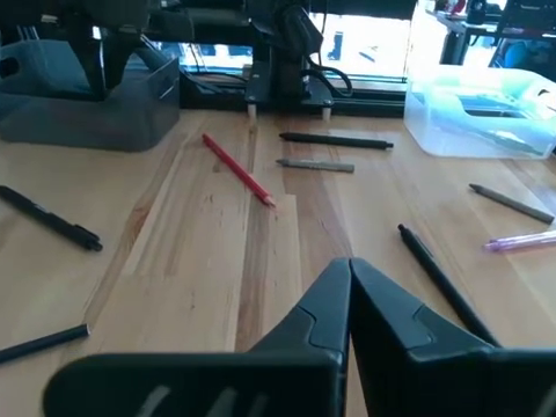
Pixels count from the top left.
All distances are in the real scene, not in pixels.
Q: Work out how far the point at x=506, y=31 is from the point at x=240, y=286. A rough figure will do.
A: 2332 mm
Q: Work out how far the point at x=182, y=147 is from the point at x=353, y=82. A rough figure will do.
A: 333 mm
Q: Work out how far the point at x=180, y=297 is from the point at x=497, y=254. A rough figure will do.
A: 265 mm
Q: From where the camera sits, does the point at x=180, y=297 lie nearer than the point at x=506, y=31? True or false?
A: True
